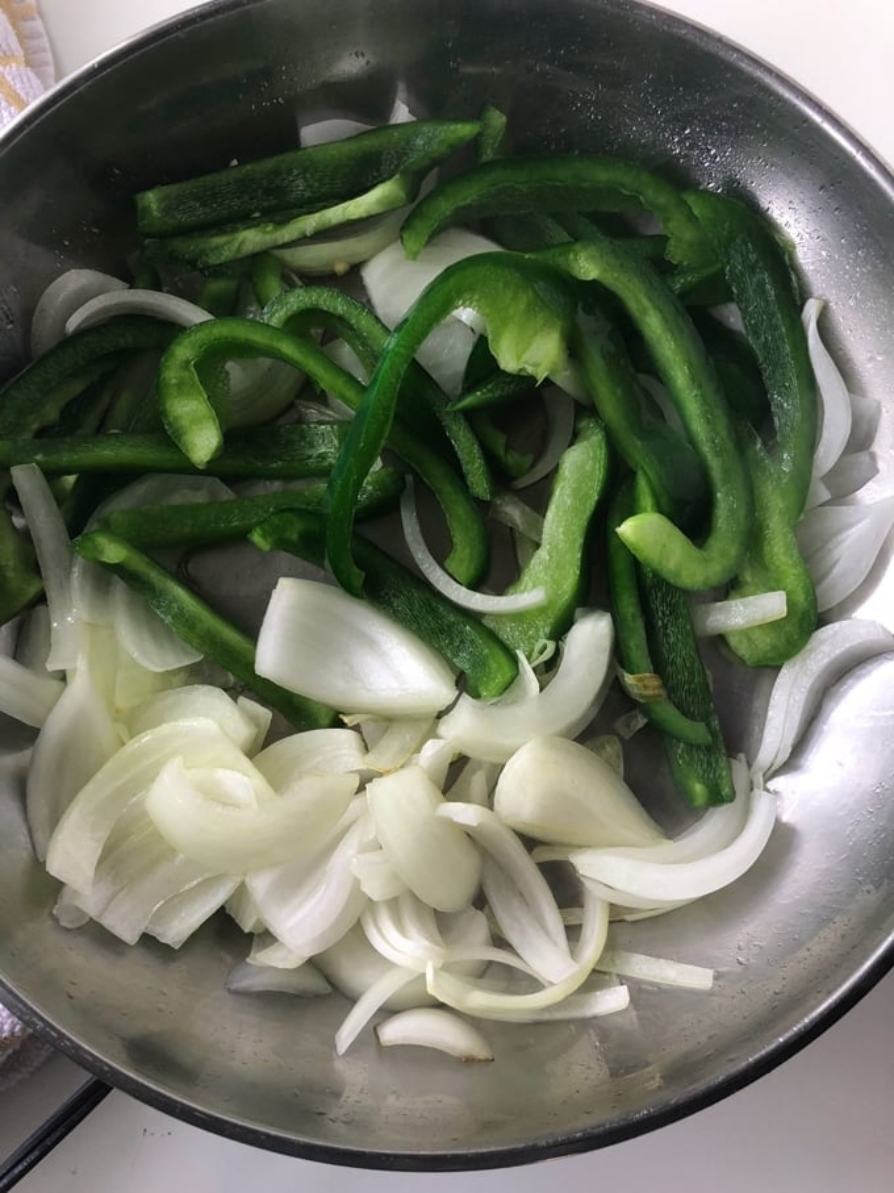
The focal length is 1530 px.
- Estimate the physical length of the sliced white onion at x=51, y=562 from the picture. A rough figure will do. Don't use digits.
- five centimetres
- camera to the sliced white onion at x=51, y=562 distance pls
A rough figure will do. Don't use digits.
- thirty-eight centimetres
